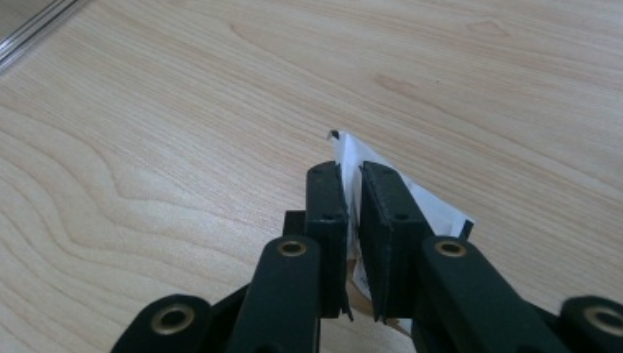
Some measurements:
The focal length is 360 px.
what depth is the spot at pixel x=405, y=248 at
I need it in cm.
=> 7.5 centimeters.
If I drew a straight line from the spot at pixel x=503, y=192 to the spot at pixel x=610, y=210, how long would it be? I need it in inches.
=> 1.5 inches.
